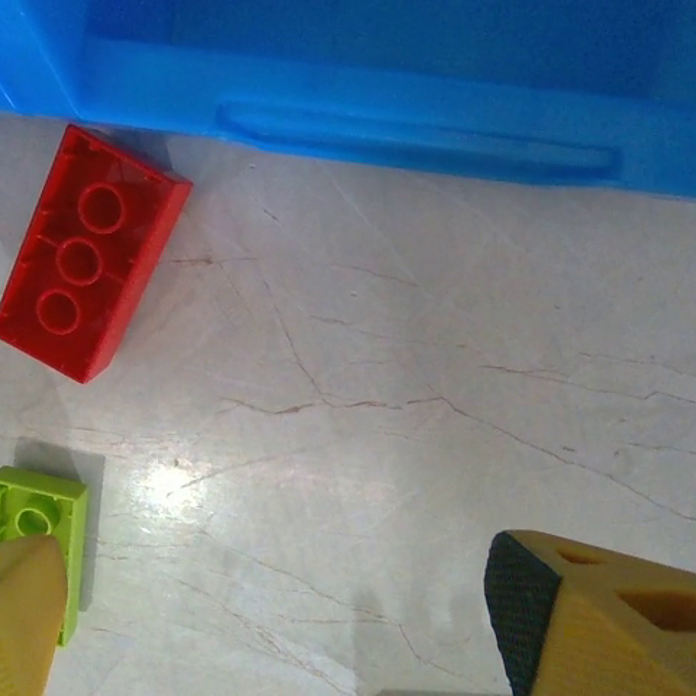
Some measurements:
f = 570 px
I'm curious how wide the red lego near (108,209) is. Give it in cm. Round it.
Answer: It's about 3 cm across.
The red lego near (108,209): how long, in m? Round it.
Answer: It measures roughly 0.06 m.
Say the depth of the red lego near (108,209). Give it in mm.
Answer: The depth is 155 mm.
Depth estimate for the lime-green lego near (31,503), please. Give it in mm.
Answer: Approximately 193 mm.
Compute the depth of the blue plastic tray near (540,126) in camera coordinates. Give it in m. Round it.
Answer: That's 0.10 m.
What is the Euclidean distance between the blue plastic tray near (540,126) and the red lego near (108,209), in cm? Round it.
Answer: Estimated: 11 cm.
